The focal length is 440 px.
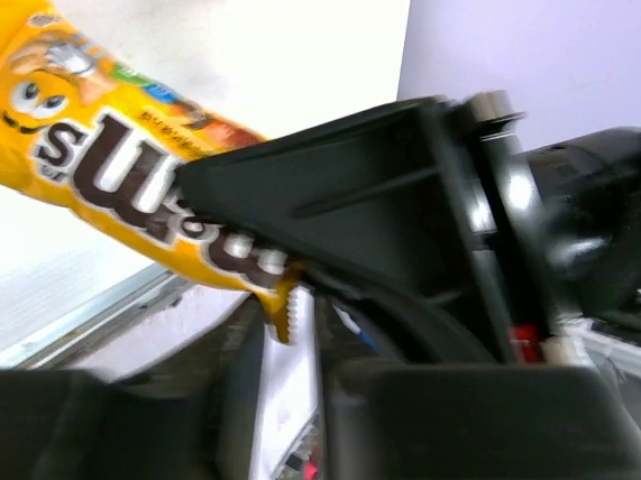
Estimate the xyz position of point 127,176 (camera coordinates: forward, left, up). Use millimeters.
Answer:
(124, 55, 18)

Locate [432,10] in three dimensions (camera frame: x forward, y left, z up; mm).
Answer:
(735, -185, 378)

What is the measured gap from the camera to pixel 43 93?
0.126 metres

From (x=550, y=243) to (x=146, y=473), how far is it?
0.139 meters

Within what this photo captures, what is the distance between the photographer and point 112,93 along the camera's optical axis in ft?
0.425

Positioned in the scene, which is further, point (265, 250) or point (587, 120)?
point (587, 120)

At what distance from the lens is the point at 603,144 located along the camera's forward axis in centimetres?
18.7

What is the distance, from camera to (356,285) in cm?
13.8

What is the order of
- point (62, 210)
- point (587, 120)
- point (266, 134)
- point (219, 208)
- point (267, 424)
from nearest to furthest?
point (219, 208) → point (62, 210) → point (266, 134) → point (267, 424) → point (587, 120)

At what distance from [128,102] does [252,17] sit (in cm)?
28.8

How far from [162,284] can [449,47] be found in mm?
629

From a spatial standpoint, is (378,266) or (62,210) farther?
(62,210)

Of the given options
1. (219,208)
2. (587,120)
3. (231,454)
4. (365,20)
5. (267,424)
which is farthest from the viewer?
(587,120)

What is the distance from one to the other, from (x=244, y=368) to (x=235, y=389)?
0.036ft

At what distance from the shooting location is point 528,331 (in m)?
0.139

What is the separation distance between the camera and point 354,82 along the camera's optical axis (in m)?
0.595

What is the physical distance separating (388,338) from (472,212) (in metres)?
0.049

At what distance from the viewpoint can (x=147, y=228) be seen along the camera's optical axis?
0.409 ft

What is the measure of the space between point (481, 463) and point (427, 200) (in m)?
0.117

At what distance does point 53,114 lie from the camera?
0.412 feet

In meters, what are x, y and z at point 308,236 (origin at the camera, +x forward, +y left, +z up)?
(0.130, 0.004, 0.001)

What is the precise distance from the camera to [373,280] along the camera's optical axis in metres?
0.131

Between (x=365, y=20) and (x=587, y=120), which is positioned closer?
(x=365, y=20)
